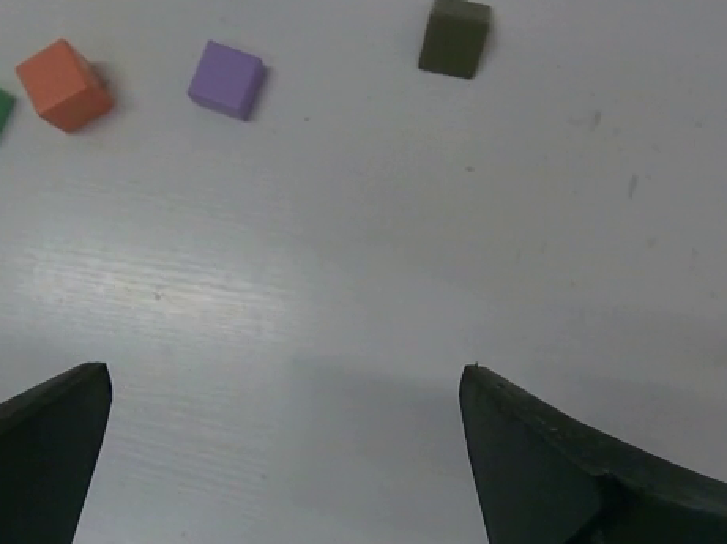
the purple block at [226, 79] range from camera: 12.1 in
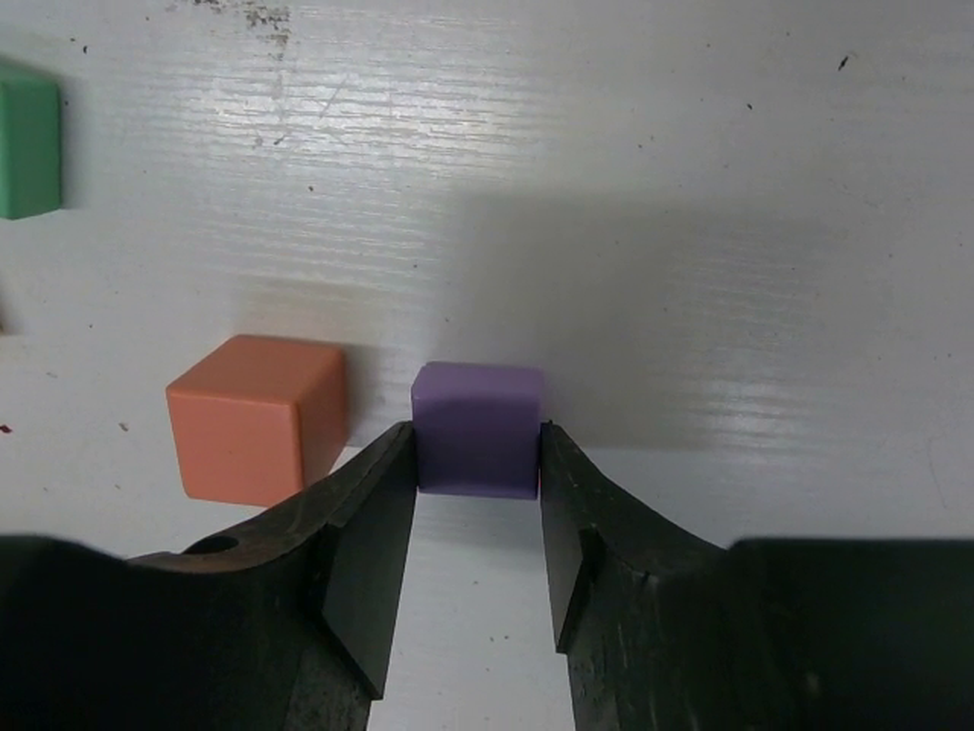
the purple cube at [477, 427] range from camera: 5.4 in
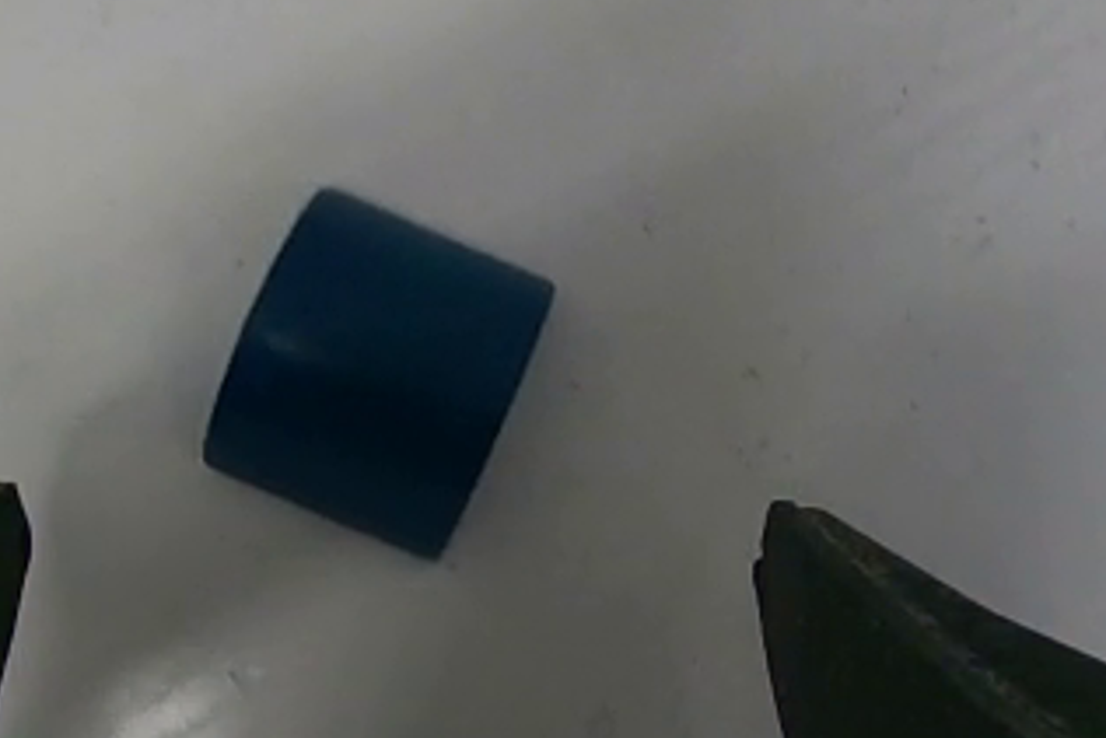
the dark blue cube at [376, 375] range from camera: 5.9 in
